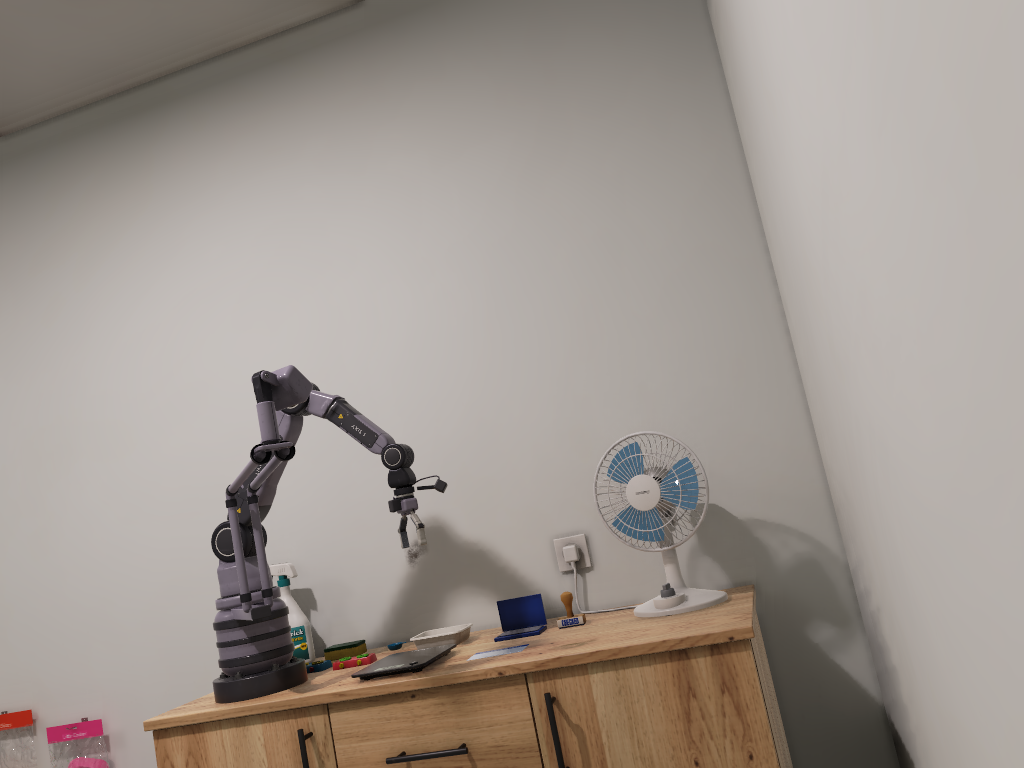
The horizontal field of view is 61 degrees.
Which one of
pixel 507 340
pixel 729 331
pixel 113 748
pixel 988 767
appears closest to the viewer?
pixel 988 767

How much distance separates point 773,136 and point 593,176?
90.2cm

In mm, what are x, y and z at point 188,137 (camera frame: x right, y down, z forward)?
(-982, -749, 2629)

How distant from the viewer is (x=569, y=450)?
7.293 ft

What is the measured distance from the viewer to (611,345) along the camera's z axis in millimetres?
2217

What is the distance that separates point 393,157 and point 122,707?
1771mm

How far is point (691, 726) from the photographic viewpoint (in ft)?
5.137

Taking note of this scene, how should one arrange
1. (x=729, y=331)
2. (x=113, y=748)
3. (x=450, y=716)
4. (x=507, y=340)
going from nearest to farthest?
(x=450, y=716), (x=729, y=331), (x=507, y=340), (x=113, y=748)

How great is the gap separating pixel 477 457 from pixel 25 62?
172.0 centimetres

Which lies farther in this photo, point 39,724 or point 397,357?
point 39,724

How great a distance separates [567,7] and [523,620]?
63.06 inches

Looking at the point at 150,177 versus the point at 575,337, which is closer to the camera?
the point at 575,337

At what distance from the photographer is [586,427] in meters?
2.216

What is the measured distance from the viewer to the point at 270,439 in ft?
5.185

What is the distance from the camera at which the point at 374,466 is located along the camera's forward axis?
93.20 inches

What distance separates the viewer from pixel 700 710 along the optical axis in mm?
1564

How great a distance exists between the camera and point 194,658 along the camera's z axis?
2.468 metres

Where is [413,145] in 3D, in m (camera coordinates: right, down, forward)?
(-0.275, -0.667, 2.419)

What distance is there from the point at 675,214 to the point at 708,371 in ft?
1.346

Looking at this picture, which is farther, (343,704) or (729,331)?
(729,331)

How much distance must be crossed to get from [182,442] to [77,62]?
3.765 ft

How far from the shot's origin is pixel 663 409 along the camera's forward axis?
216.6 cm

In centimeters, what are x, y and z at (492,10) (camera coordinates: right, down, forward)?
(-5.4, -103.1, 238.9)
